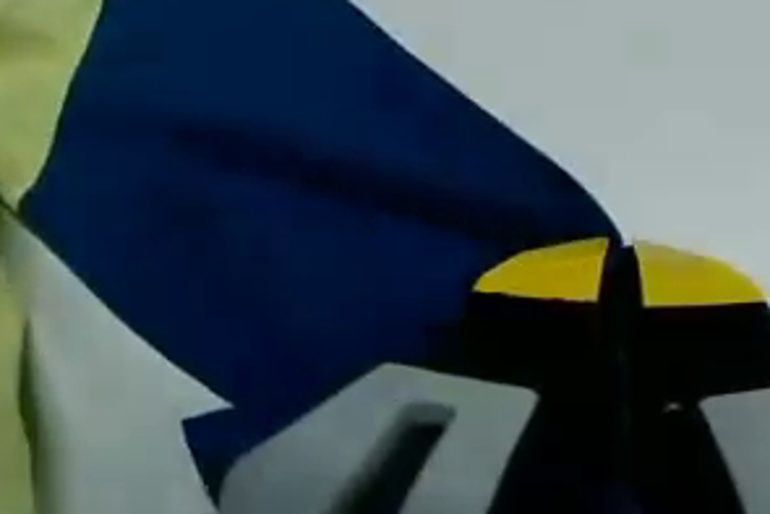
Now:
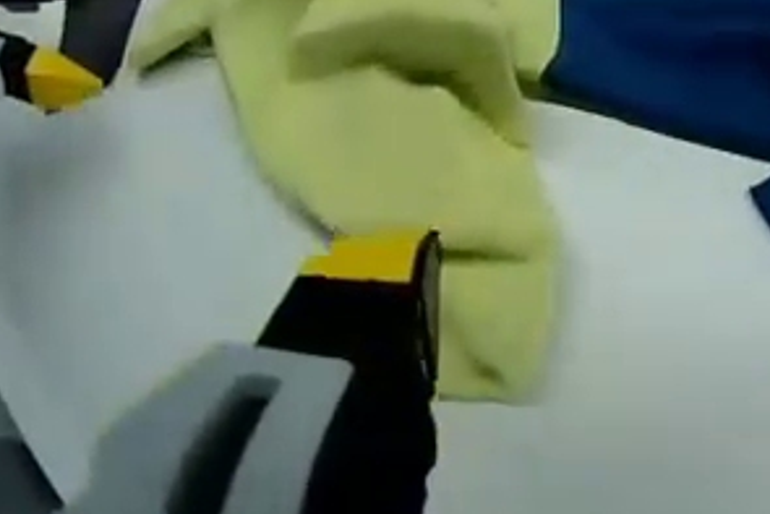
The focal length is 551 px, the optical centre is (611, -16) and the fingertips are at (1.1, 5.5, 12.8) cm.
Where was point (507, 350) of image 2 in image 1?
out of view
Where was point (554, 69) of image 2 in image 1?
[30, 201]
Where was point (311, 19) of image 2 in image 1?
out of view
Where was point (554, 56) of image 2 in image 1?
[34, 183]
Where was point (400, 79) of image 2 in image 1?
out of view
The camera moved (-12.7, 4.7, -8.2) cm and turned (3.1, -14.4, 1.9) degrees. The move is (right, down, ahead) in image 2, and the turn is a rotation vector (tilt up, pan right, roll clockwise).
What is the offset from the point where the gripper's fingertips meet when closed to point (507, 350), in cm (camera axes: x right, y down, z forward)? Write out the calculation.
In image 1: out of view, so can't triangulate
Depth ≈ 13.5 cm
Right of the camera ≈ -3.1 cm
Down from the camera ≈ 10.9 cm
From the fingertips = (right, down, depth) - fingertips = (-3.1, 10.9, 13.5) - (1.1, 5.5, 12.8) = (-4.2, 5.4, 0.7) cm
Would the fingertips close on that exact spot? no
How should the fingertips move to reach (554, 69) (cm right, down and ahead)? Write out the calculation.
In image 1: (30, 201)
Lens distortion: too large to triangulate
Depth ≈ 20.6 cm
Right of the camera = (x - centre x) × depth / focal length = (554 - 611) × 20.6 / 551 = -2.1 cm
Down from the camera = (y - centre y) × depth / focal length = (69 - (-16)) × 20.6 / 551 = 3.2 cm
From the fingertips = (right, down, depth) - fingertips = (-2.1, 3.2, 20.6) - (1.1, 5.5, 12.8) = (-3.2, -2.3, 7.8) cm
Would the fingertips close on that exact spot? no
